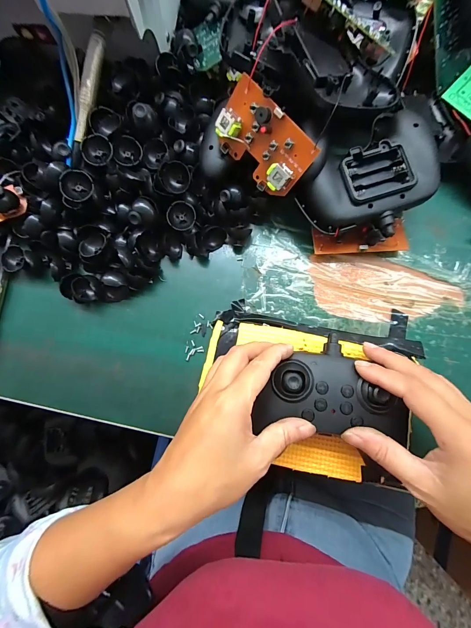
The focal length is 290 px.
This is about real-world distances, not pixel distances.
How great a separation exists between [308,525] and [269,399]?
0.640 feet

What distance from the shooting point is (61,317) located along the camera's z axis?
1.027 feet

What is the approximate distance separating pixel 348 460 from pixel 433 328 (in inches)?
6.03

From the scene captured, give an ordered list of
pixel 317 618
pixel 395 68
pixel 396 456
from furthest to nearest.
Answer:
pixel 395 68
pixel 396 456
pixel 317 618

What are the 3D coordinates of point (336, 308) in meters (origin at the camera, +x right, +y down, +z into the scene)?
(0.102, -0.006, 0.295)

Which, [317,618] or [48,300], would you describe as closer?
[317,618]

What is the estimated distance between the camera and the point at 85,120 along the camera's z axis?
0.273 metres

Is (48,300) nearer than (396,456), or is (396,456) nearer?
(396,456)

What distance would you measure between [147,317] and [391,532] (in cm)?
43.0

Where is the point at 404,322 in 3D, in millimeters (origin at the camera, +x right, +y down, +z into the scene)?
(168, 8, 288)

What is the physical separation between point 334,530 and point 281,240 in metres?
0.335

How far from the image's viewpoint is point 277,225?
1.027 feet

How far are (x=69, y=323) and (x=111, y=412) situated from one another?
0.344 ft

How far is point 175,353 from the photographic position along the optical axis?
0.964 feet

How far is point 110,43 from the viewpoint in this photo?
0.941 ft

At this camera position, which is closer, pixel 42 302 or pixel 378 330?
pixel 378 330

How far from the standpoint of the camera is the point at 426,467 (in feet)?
0.645

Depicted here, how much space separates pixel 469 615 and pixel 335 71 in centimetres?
140.7

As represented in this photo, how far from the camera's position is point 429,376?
8.44 inches

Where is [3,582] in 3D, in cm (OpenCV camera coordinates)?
(-15.4, 17.9, 19.4)

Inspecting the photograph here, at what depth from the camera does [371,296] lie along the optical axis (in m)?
0.297

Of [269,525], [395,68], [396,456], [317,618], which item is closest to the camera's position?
[317,618]

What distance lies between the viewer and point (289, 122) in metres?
0.241
